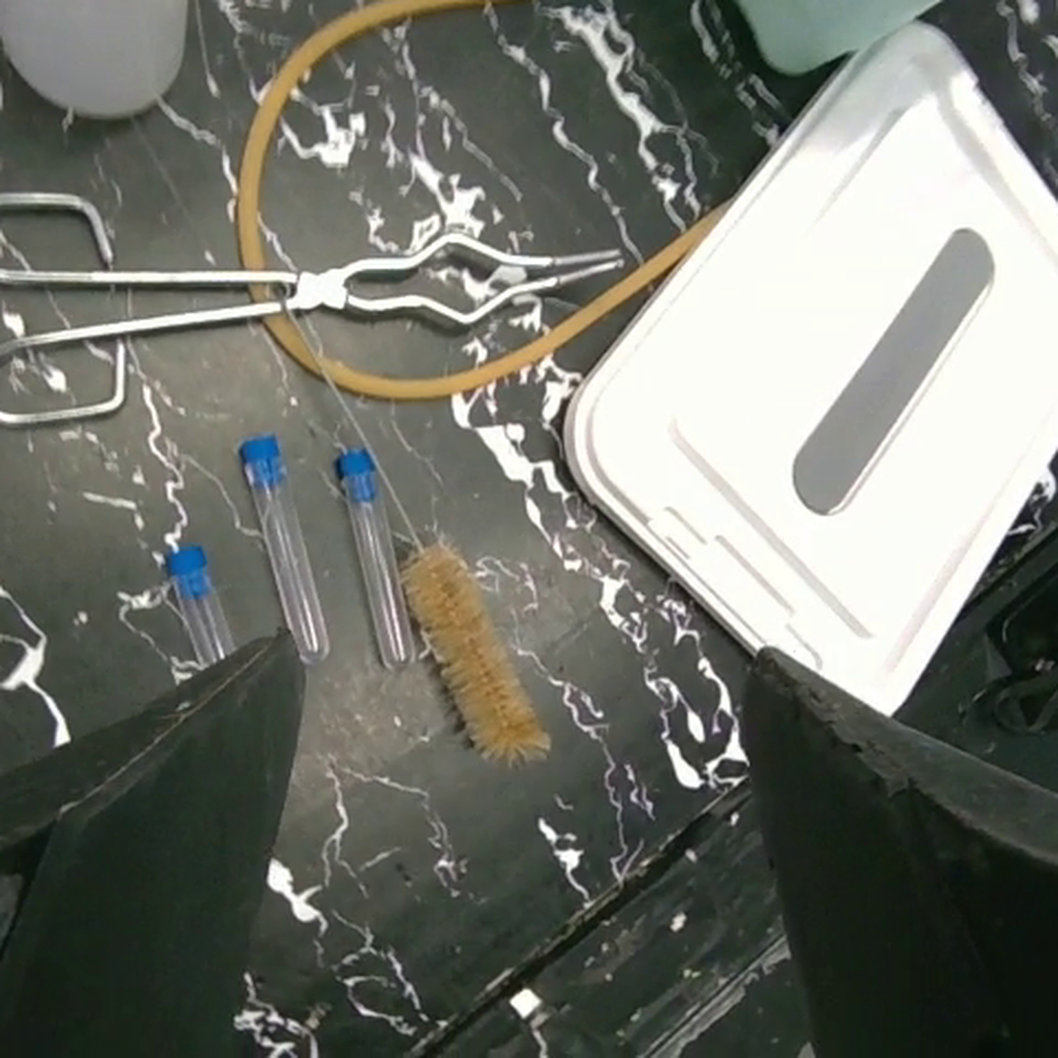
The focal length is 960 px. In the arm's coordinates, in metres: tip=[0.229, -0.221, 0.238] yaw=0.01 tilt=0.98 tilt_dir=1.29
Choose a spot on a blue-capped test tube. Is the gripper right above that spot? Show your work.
Blue-capped test tube: pixel (263, 468)
Going straight down, the gripper lands at: (287, 607)
Gap right in the image ≈ -0.009 m
Gap up in the image ≈ 0.050 m
Image right, in the arm's axes = (cos(yaw), sin(yaw)) = (cos(0.01), sin(0.01)) = (1.000, 0.010)
Image up, in the arm's axes = (-sin(yaw), cos(yaw)) = (-0.010, 1.000)
Move = gap right * image right + gap up * image up = -0.009 * (1.000, 0.010) + 0.050 * (-0.010, 1.000) = (-0.009, 0.050) m
New position = tip + move = (0.229, -0.221) + (-0.009, 0.050) = (0.220, -0.171) m
Distance to move = sqrt((-0.009)^2 + 0.050^2) = 0.051 m
Lined up (within 0.02 m)? 0.051 >= 0.02, so no
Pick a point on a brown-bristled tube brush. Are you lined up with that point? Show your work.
Brown-bristled tube brush: pixel (510, 739)
Going straight down, the gripper lands at: (287, 607)
Gap right in the image ≈ 0.083 m
Gap up in the image ≈ -0.051 m
Image right, in the arm's axes = (cos(yaw), sin(yaw)) = (cos(0.01), sin(0.01)) = (1.000, 0.010)
Image up, in the arm's axes = (-sin(yaw), cos(yaw)) = (-0.010, 1.000)
Move = gap right * image right + gap up * image up = 0.083 * (1.000, 0.010) + (-0.051) * (-0.010, 1.000) = (0.084, -0.050) m
New position = tip + move = (0.229, -0.221) + (0.084, -0.050) = (0.313, -0.271) m
Distance to move = sqrt(0.084^2 + (-0.050)^2) = 0.098 m
Lined up (within 0.02 m)? 0.098 >= 0.02, so no
